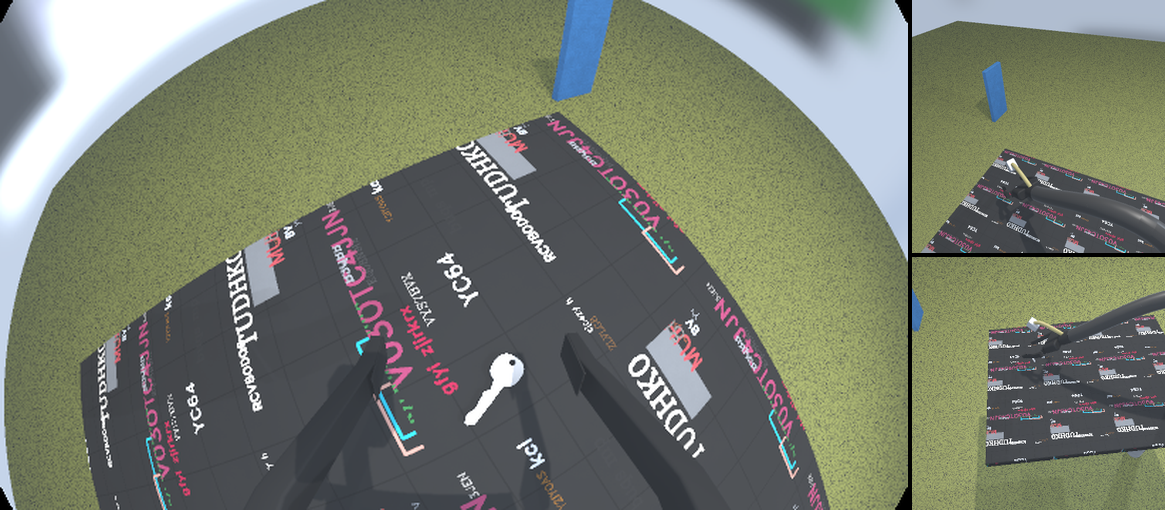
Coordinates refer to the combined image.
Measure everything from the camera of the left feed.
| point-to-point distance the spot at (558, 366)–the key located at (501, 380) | 1.4 inches. |
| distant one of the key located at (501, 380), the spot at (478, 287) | The spot at (478, 287). |
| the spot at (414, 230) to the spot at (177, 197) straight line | 70.1 inches. |
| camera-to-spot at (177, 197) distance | 48.2 inches. |
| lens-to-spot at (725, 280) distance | 34.7 inches. |
